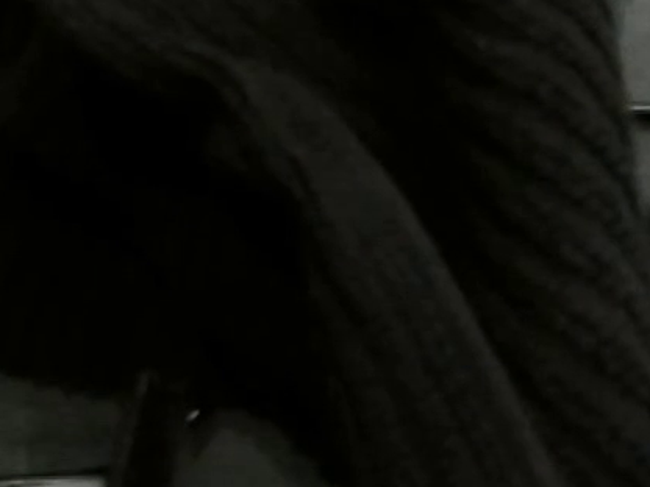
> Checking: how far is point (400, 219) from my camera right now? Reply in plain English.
Looking through the camera, point (400, 219) is about 14.5 centimetres away.
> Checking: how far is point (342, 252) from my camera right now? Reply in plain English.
Looking through the camera, point (342, 252) is about 14.5 centimetres away.
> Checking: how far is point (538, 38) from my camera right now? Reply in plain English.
Looking through the camera, point (538, 38) is about 15.1 centimetres away.
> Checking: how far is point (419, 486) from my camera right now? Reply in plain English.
Looking through the camera, point (419, 486) is about 13.3 centimetres away.
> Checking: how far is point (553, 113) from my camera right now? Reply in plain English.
Looking through the camera, point (553, 113) is about 14.6 centimetres away.
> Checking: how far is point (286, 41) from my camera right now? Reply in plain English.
Looking through the camera, point (286, 41) is about 20.3 centimetres away.
